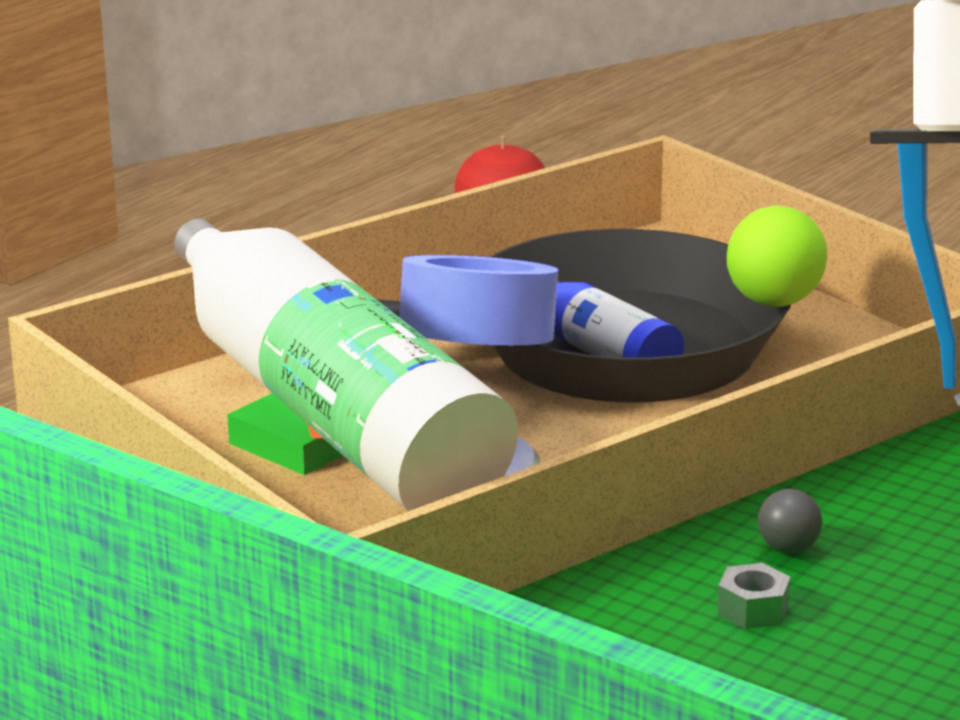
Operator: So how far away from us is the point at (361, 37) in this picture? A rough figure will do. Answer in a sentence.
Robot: The depth is 16 ft.
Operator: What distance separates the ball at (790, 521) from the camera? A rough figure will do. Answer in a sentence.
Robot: It's about 5 ft away.
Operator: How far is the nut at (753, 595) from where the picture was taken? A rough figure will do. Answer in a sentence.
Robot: The nut at (753, 595) sits about 4 ft away.
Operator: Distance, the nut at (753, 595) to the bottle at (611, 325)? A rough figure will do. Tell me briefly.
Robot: About 1 ft apart.
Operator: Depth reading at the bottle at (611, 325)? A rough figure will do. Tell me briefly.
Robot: 5 ft from the camera.
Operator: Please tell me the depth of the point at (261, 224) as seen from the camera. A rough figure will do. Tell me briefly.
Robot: 15 ft, roughly.
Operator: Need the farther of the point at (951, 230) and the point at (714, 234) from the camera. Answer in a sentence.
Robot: The point at (951, 230) lies farther out.
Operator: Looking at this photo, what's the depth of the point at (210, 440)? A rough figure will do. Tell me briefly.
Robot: About 5 ft from the camera.
